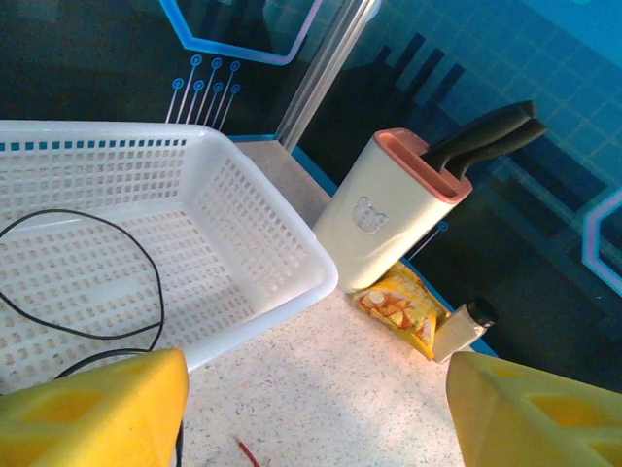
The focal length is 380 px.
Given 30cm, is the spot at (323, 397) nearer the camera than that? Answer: No.
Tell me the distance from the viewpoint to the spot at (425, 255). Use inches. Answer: 27.3
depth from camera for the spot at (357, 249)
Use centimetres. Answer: 51.1
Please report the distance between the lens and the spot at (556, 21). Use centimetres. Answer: 50.2
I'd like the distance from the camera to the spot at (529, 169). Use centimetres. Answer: 55.9
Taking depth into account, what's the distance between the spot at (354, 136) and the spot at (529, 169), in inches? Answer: 12.2
